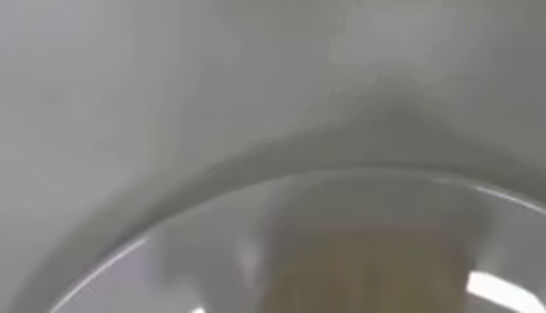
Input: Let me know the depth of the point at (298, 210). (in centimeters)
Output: Roughly 22.7 centimetres
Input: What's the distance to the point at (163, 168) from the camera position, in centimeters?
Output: Roughly 25.4 centimetres
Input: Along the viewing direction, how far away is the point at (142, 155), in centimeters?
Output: Roughly 25.5 centimetres
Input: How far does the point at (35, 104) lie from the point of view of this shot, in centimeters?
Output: Roughly 26.0 centimetres
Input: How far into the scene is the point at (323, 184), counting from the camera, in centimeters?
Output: Roughly 22.6 centimetres
